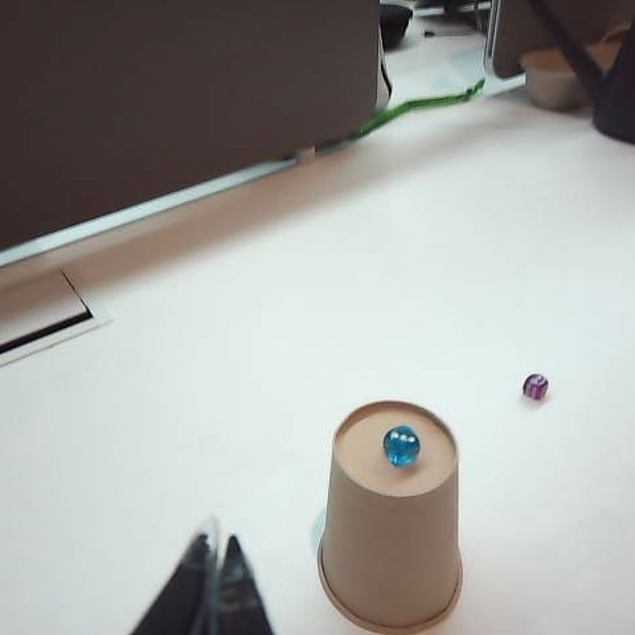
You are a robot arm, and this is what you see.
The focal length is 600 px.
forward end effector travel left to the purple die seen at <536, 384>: 10.0 inches
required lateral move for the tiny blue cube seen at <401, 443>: right
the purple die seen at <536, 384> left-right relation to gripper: right
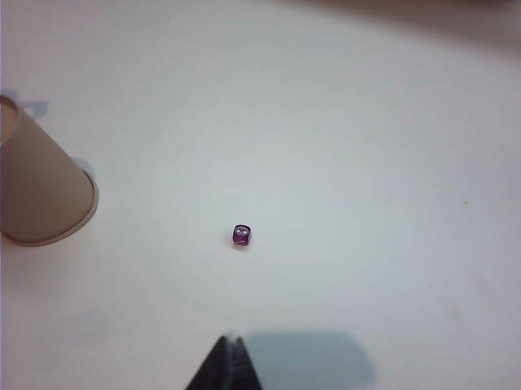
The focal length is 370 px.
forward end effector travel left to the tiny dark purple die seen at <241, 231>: 6.2 inches
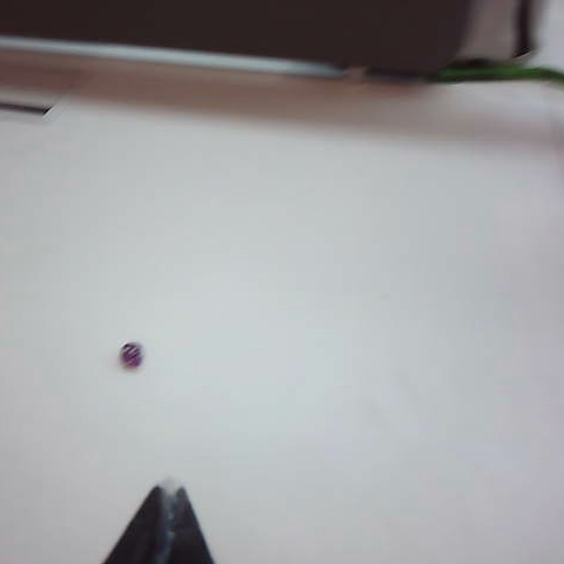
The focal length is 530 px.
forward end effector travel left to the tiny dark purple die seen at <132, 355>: 8.4 inches
